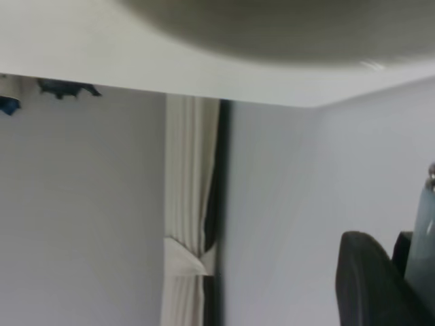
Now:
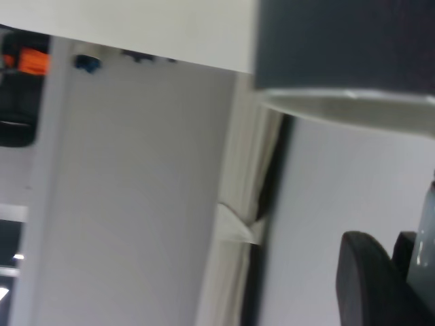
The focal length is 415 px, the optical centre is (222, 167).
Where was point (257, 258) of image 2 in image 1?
[213, 290]
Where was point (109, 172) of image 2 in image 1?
[42, 221]
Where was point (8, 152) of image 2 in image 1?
out of view
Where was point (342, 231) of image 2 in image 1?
[294, 247]
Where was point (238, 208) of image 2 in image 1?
[186, 241]
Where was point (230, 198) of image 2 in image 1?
[176, 230]
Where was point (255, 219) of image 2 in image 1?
[205, 250]
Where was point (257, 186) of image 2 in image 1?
[203, 214]
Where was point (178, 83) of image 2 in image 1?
[109, 118]
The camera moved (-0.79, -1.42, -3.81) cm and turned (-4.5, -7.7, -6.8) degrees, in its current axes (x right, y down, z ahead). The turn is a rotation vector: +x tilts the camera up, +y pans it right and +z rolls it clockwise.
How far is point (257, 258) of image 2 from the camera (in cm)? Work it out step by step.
In image 1: (213, 290)
Lens distortion: small
Corrected for the turn = (213, 290) rotated by (4.5, 7.7, 6.8) degrees = (256, 257)
Parallax in x = 256 - 257 = -1 px, too small to triangulate
Depth by eye: about 127.2 cm
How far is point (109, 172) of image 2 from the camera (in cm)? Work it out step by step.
In image 1: (42, 221)
Lens distortion: small
Corrected for the turn = (42, 221) rotated by (4.5, 7.7, 6.8) degrees = (103, 169)
Parallax in x = 103 - 109 = -6 px, too small to triangulate
Depth by eye: about 147.7 cm
